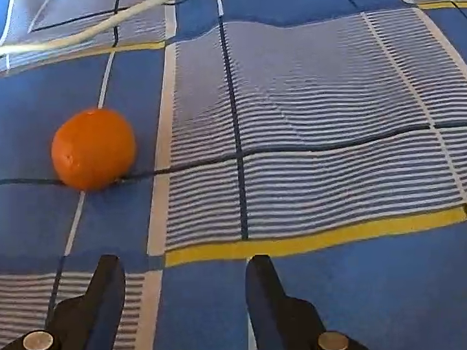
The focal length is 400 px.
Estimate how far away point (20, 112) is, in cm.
23.6
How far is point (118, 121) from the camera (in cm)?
17.7
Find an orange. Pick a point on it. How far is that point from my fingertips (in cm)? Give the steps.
Where the fingertips would meet: at (187, 268), depth ≈ 12.9 cm
Orange: at (94, 147), depth ≈ 16.9 cm
Forward = object depth - fingertip depth = 16.9 - 12.9 = 4.0 cm
Right of the fingertips ≈ -4.0 cm
Down from the fingertips ≈ -4.2 cm
Straight-line distance = sqrt(forward^2 + right^2 + down^2) = sqrt(4.0^2 + (-4.0)^2 + (-4.2)^2) = 7.0 cm
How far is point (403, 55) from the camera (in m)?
0.20
